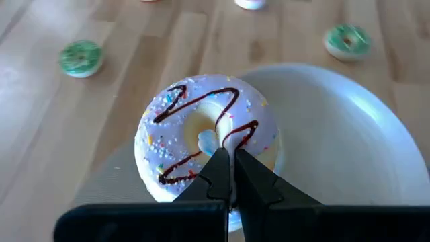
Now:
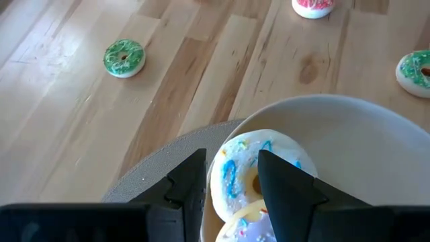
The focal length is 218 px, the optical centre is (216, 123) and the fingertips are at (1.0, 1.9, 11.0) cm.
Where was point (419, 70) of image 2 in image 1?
[341, 40]
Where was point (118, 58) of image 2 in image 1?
[75, 59]
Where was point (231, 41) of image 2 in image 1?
[185, 34]
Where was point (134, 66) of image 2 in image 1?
[93, 63]
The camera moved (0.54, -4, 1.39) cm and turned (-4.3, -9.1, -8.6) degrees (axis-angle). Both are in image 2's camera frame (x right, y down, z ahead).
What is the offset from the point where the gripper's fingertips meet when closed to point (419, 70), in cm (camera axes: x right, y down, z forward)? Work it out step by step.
In image 1: (341, 40)
Lens distortion: small
Without the rotation = (341, 40) rotated by (4.3, 9.1, 8.6) degrees = (412, 35)
Shift in y = 35 − 70 = -35 px
Pixels from centre = 35 − 123 = -88 px
Depth = (focal length × move down − pixels from centre × move ahead) ÷ shift = (218 × (-4) − (-88) × 1.39) ÷ (-35) = (-872 − (-122.32)) ÷ (-35) = -749.68 ÷ (-35) = 21.4 cm
Right of the camera ≈ 20.2 cm
Down from the camera ≈ -5.2 cm
From the fingertips = (right, down, depth) − fingertips = (20.2, -5.2, 21.4) − (1.0, 1.9, 11.0) = (19.2, -7.1, 10.4) cm
Between the fingers? no
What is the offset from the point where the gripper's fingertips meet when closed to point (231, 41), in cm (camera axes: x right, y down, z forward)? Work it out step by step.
In image 1: (185, 34)
Lens distortion: small
Without the rotation = (185, 34) rotated by (4.3, 9.1, 8.6) degrees = (235, 14)
Shift in y = 14 − 41 = -27 px
Pixels from centre = 14 − 123 = -109 px
Depth = (focal length × move down − pixels from centre × move ahead) ÷ shift = (218 × (-4) − (-109) × 1.39) ÷ (-27) = (-872 − (-151.51)) ÷ (-27) = -720.49 ÷ (-27) = 26.7 cm
Right of the camera = (x − centre x) × depth ÷ focal length = (231 − 216) × 26.7 ÷ 218 = 1.8 cm
Down from the camera = (y − centre y) × depth ÷ focal length = (41 − 123) × 26.7 ÷ 218 = -10.0 cm
From the fingertips = (right, down, depth) − fingertips = (1.8, -10.0, 26.7) − (1.0, 1.9, 11.0) = (0.8, -11.9, 15.7) cm
Between the fingers? no
